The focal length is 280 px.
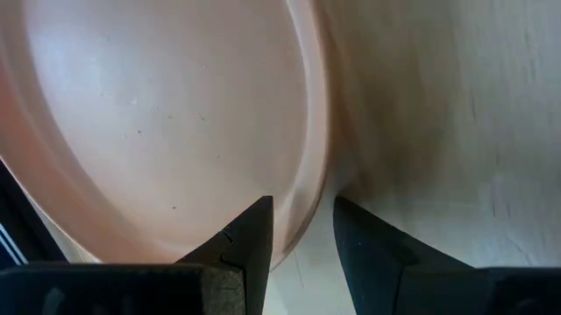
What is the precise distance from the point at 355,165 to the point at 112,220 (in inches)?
5.59

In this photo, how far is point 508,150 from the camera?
3.10 inches

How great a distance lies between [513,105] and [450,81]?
1.7 cm

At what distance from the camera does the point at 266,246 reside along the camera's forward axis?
3.22 inches

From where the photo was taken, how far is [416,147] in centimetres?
8.8

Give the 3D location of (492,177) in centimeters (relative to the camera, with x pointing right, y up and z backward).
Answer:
(6.2, -0.5, -8.3)

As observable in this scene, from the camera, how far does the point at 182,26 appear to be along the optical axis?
102 mm

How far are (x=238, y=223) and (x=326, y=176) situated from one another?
0.128ft

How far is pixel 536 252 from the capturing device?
8.6 centimetres

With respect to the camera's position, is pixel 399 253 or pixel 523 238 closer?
pixel 399 253

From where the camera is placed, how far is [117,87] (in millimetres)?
125

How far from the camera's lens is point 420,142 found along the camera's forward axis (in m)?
0.087

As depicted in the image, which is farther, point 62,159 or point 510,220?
point 62,159

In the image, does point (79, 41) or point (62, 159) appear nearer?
point (79, 41)

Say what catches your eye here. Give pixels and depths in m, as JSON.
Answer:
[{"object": "wooden counter", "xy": [456, 131], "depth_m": 0.082}, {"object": "terracotta plate", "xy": [166, 122], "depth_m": 0.122}]

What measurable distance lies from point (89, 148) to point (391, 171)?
14.9cm

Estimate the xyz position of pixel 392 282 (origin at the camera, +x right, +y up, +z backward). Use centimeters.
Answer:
(2.5, -2.8, -6.4)

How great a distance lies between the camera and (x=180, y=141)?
4.83 inches
